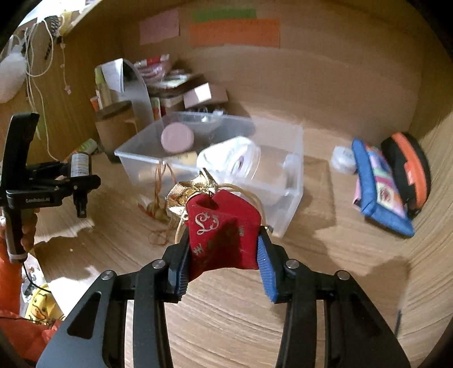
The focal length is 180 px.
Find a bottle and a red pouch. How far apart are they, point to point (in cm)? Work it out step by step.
Bottle: at (80, 164), depth ≈ 17.2 cm
Red pouch: at (224, 235), depth ≈ 9.8 cm
Gap in the image plane ≈ 19.8 cm
Depth gap = 17.2 − 9.8 = 7.4 cm
Straight-line distance = √(gap in the image plane² + depth gap²) = √(19.8² + 7.4²) = 21.1 cm
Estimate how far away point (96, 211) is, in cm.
23.4
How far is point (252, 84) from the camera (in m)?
0.322
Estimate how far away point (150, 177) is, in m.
0.232
